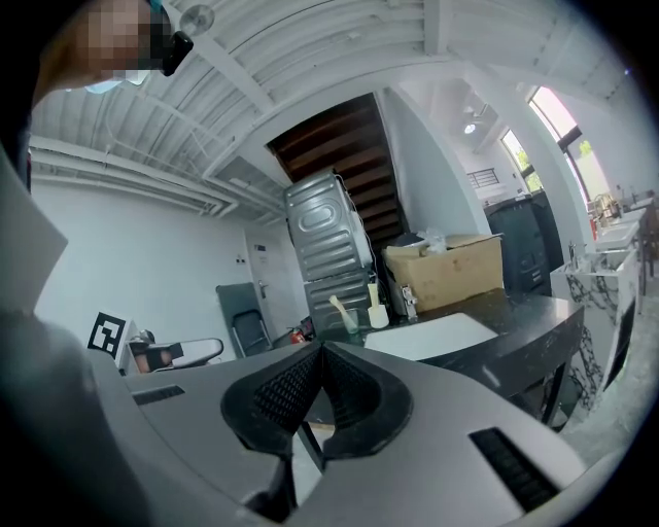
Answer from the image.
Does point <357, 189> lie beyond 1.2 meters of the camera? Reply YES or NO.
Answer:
YES
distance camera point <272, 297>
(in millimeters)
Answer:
I'd estimate 2678 millimeters.
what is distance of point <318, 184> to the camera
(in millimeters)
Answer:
Roughly 1146 millimeters from the viewpoint.
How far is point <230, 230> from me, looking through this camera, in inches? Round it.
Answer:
Estimated at 88 inches.
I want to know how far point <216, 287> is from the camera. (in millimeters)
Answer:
Looks like 1653 millimeters.
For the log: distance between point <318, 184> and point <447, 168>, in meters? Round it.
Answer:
Close to 0.96 meters.
